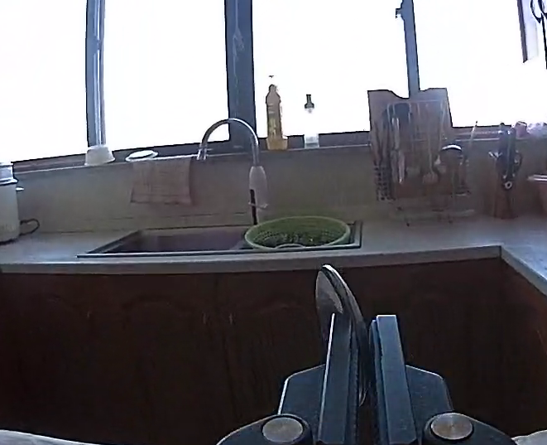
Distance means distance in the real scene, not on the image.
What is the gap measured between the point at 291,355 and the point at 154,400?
442 millimetres

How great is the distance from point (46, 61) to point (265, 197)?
129.0cm

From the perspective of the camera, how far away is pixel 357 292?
1.234m

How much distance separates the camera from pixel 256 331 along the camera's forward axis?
1296 mm

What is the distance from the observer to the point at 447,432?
0.245 ft

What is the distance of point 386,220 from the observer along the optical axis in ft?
5.315

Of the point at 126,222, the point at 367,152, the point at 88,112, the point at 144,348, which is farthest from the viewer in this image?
the point at 88,112

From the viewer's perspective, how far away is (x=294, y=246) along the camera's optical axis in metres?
1.343

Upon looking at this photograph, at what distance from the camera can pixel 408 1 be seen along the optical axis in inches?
71.06

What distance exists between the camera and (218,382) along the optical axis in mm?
1341

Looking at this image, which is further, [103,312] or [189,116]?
[189,116]

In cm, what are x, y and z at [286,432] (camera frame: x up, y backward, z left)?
(-3.5, -7.9, -0.1)

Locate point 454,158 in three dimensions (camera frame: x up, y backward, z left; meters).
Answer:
(0.194, -1.479, -0.550)

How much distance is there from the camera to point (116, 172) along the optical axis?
1909 millimetres

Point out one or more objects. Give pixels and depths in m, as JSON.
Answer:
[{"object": "metal spoon", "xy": [338, 291], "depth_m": 0.124}]

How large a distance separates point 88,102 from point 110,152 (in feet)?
0.943

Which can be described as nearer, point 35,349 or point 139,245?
point 35,349

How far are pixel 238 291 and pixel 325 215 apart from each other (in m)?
0.559
